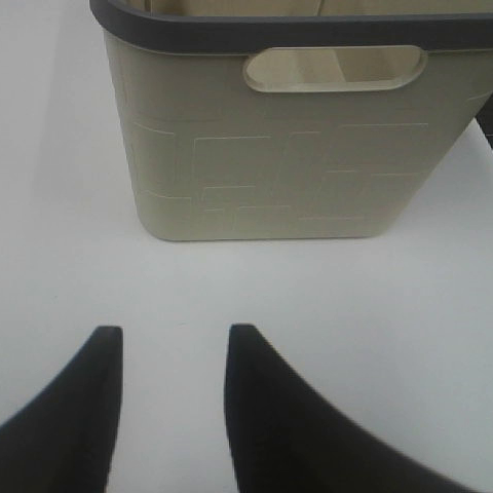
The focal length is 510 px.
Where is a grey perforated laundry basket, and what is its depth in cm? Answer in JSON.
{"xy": [298, 118], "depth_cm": 30.0}
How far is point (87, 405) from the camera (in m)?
0.082
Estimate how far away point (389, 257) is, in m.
0.411
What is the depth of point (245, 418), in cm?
9.8
